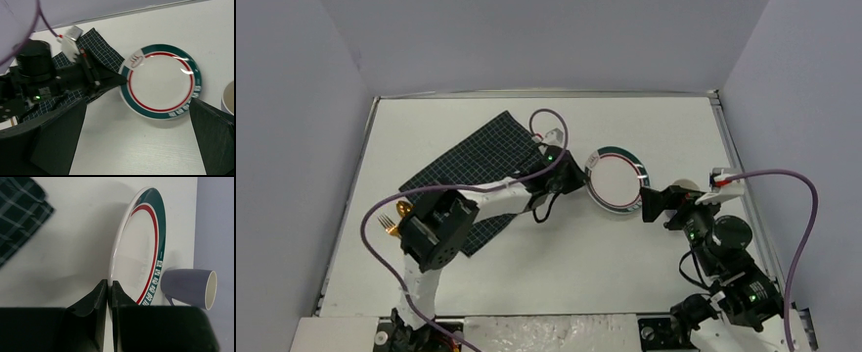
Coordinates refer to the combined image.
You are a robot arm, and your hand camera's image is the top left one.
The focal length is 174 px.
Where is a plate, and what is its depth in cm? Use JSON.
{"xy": [160, 81], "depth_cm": 42.9}
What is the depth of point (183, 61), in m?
0.43
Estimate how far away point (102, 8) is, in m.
0.74
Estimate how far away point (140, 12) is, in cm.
69.1
